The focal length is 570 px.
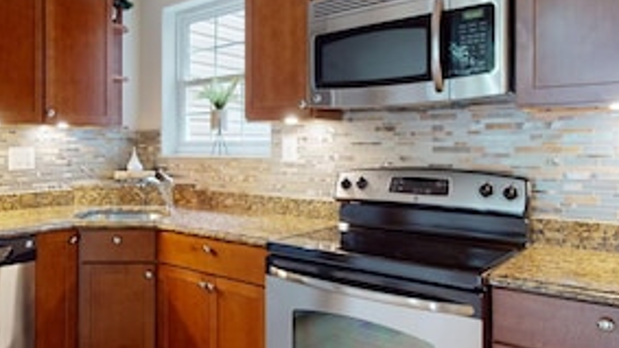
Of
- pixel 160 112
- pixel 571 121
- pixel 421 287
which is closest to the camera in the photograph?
pixel 421 287

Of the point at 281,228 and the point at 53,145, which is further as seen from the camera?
the point at 53,145

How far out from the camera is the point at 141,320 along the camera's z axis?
267 cm

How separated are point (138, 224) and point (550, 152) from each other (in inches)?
68.6

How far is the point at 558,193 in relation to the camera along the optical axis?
89.6 inches

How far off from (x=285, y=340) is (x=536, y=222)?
3.35ft

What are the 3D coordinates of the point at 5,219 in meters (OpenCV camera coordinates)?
(-1.49, 0.22, 2.54)

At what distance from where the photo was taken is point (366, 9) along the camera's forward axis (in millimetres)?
2297

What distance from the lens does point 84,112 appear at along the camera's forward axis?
3.02 metres

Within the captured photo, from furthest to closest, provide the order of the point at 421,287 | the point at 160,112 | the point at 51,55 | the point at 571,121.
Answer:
the point at 160,112 → the point at 51,55 → the point at 571,121 → the point at 421,287

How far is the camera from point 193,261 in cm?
255

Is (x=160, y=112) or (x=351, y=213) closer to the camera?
(x=351, y=213)

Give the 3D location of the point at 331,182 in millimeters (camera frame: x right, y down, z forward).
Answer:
(78, 51, 2815)

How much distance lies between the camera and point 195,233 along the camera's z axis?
98.7 inches

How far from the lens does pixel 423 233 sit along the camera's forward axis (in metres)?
2.45

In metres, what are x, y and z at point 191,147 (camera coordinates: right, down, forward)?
(-0.77, -0.16, 3.57)

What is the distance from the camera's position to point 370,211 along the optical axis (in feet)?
8.54

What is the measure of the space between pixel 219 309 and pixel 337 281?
70cm

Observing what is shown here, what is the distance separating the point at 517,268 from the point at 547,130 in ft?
2.15

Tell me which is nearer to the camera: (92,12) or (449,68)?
(449,68)

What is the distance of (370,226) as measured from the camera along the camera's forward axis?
260 centimetres

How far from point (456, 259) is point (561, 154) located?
0.62 m

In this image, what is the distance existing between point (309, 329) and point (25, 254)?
1.32 m
